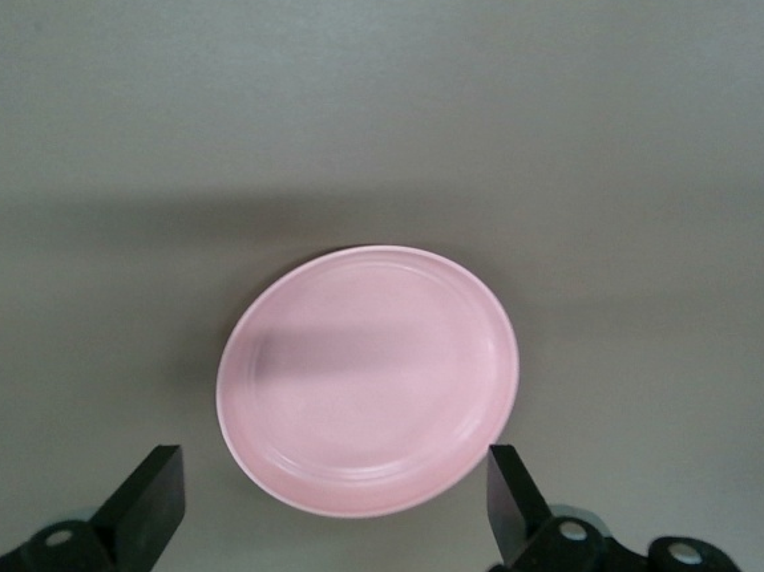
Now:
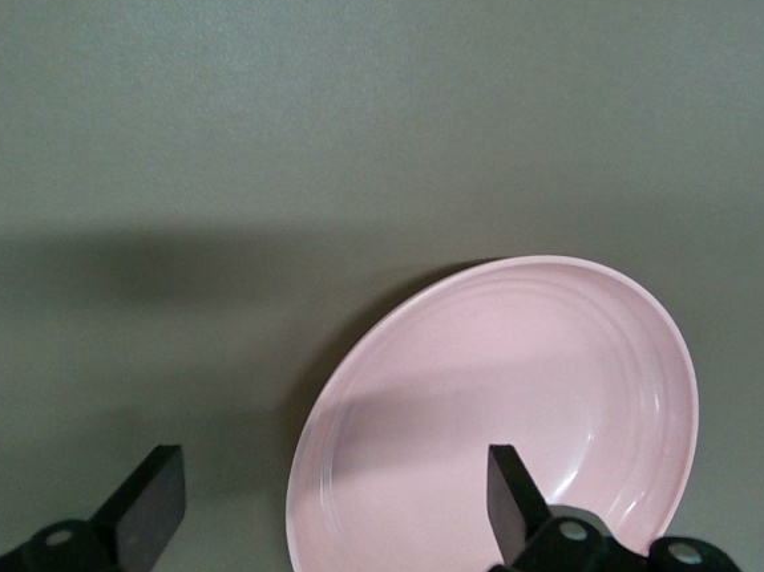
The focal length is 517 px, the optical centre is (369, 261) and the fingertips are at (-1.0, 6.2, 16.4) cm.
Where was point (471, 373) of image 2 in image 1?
[353, 322]
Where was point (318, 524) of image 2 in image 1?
[244, 411]
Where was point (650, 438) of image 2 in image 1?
[488, 375]
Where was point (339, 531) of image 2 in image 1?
[261, 417]
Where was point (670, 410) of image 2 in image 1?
[500, 356]
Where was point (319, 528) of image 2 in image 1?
[246, 414]
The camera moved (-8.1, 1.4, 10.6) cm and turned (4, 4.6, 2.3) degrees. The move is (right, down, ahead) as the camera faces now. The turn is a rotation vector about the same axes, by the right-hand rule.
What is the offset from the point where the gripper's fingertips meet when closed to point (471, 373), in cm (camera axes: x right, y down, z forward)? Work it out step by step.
Same point in image 1: (353, 322)
Lens distortion: small
Corrected for the turn = (353, 322) rotated by (-4, -4.6, -2.3) degrees = (314, 361)
Shift in x = 314 − 471 = -157 px
Pixels from centre = 314 − 369 = -55 px
Depth = (focal length × move right − pixels from centre × move ahead) ÷ shift = (517 × (-8.1) − (-55) × 10.6) ÷ (-157) = (-4187.7 − (-583)) ÷ (-157) = -3604.7 ÷ (-157) = 23.0 cm
Right of the camera = (x − centre x) × depth ÷ focal length = (471 − 369) × 23.0 ÷ 517 = 4.5 cm
Down from the camera = (y − centre y) × depth ÷ focal length = (373 − 261) × 23.0 ÷ 517 = 5.0 cm
From the fingertips = (right, down, depth) − fingertips = (4.5, 5.0, 23.0) − (-1.0, 6.2, 16.4) = (5.5, -1.2, 6.6) cm
Between the fingers? no
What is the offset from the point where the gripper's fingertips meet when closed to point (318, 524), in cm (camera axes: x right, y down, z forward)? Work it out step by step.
Same point in image 1: (244, 411)
Lens distortion: small
Corrected for the turn = (244, 411) rotated by (-4, -4.6, -2.3) degrees = (203, 461)
Shift in x = 203 − 318 = -115 px
Pixels from centre = 203 − 369 = -166 px
Depth = (focal length × move right − pixels from centre × move ahead) ÷ shift = (517 × (-8.1) − (-166) × 10.6) ÷ (-115) = (-4187.7 − (-1759.6)) ÷ (-115) = -2428.1 ÷ (-115) = 21.1 cm
Right of the camera ≈ -2.1 cm
Down from the camera ≈ 10.9 cm
From the fingertips = (right, down, depth) − fingertips = (-2.1, 10.9, 21.1) − (-1.0, 6.2, 16.4) = (-1.1, 4.7, 4.7) cm
Between the fingers? no
